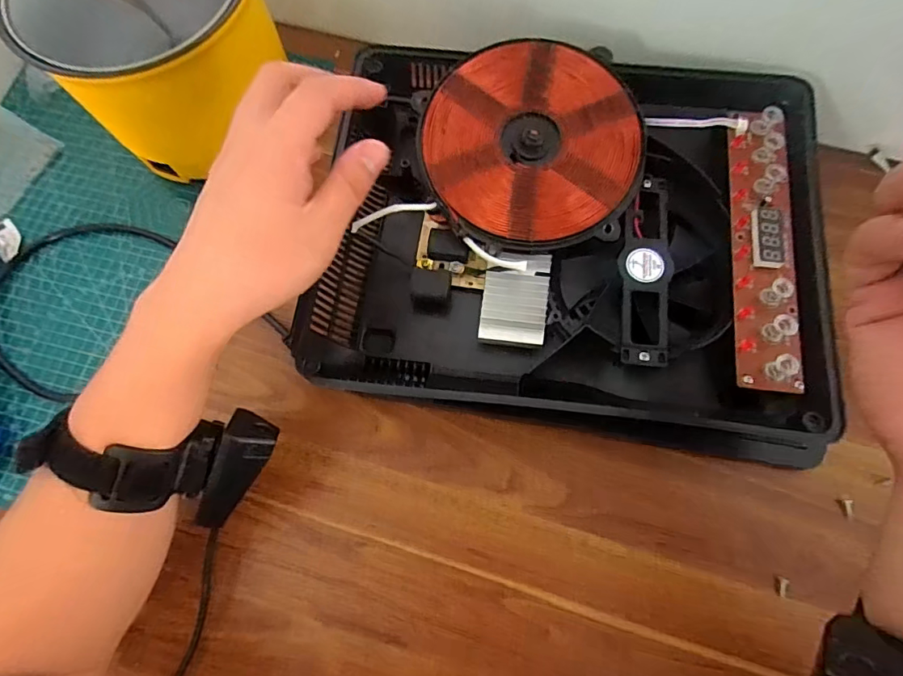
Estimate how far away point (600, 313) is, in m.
0.317
